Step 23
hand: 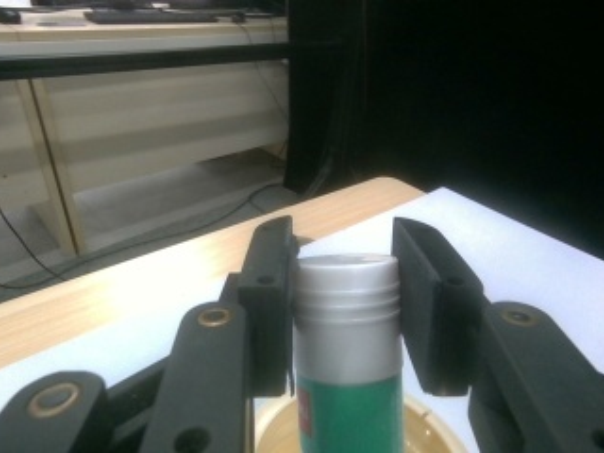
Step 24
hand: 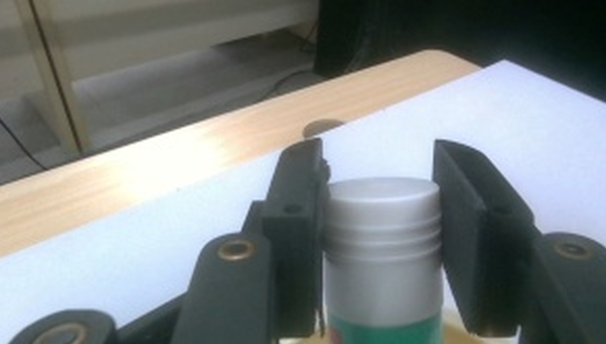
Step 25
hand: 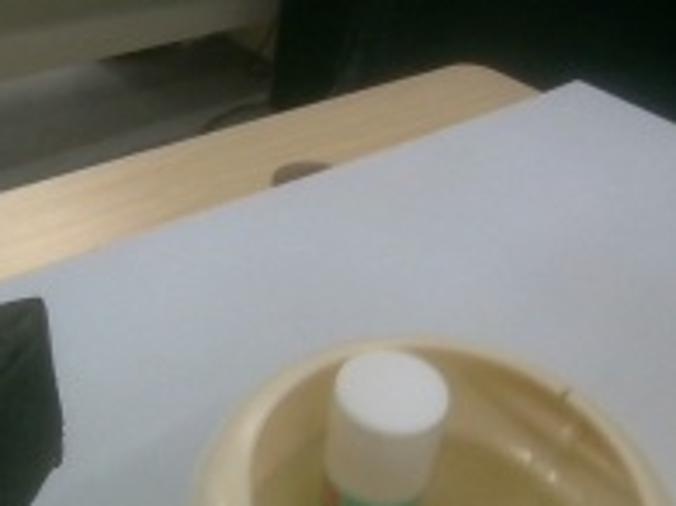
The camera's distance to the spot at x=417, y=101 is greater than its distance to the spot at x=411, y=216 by 0.17 m.
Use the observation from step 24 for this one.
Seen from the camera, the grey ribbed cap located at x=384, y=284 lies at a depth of 0.09 m.
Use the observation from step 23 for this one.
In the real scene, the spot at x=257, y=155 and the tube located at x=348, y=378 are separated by 2.25 m, point to point.
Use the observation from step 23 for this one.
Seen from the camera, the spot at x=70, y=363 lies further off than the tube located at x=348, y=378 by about 0.20 m.
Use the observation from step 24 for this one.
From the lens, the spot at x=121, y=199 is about 0.34 m away.
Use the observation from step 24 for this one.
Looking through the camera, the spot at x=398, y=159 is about 0.35 m away.
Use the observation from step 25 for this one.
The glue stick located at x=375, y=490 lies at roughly 0.17 m from the camera.
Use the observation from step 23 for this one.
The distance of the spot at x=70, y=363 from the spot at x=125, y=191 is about 1.68 m.
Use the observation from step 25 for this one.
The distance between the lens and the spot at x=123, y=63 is 2.07 m.
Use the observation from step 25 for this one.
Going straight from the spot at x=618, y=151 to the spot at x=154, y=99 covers 1.63 m.
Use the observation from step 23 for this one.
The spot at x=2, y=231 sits 1.50 m from the camera.
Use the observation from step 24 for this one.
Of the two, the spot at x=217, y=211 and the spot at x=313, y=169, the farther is the spot at x=217, y=211.
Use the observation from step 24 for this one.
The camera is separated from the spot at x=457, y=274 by 0.08 m.
